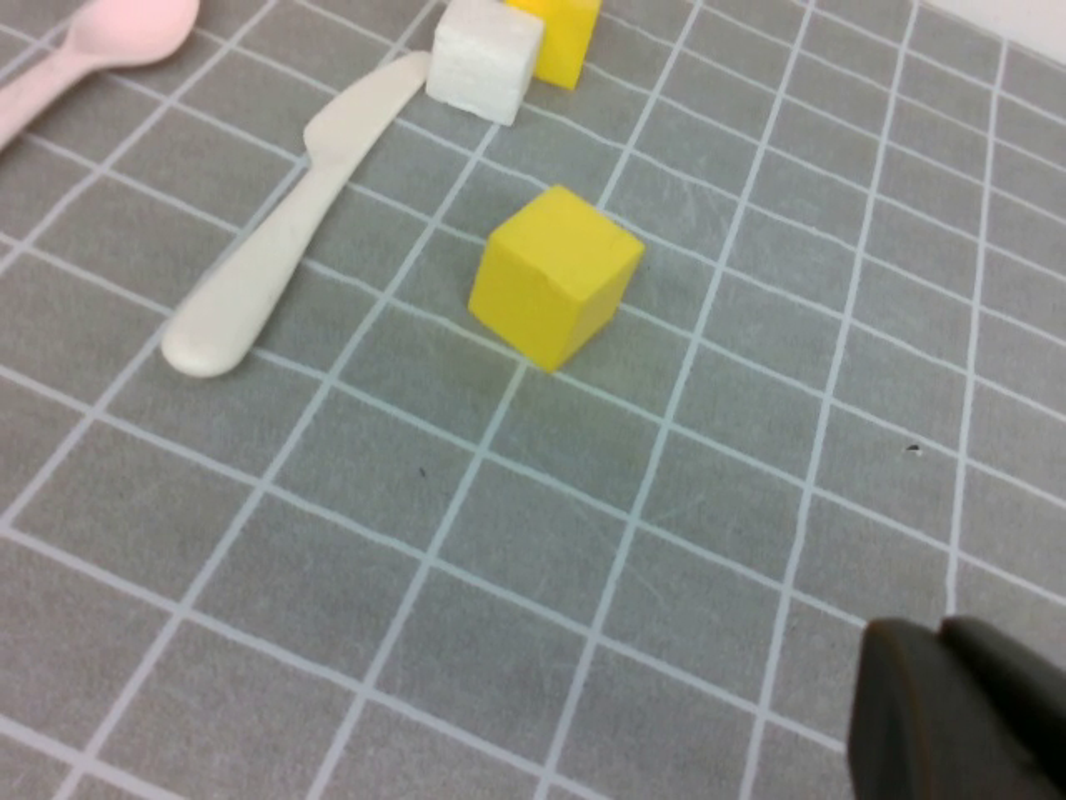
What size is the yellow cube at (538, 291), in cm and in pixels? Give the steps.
Real size ≈ 4.9 cm
Edge pixels: (503, 339), (598, 212)
Size in the image = √((598 - 503)² + (339 - 212)²) = 159 px
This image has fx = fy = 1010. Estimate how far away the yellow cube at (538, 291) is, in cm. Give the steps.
Distance = focal length · real size / size in the image = 1010 · 4.9 / 159 = 31.1 cm
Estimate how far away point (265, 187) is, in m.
0.331
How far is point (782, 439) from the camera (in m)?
0.325
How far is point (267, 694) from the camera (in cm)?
24.1
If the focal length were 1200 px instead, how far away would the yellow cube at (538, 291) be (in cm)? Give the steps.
Distance = focal length · real size / size in the image = 1200 · 4.9 / 159 = 37.0 cm
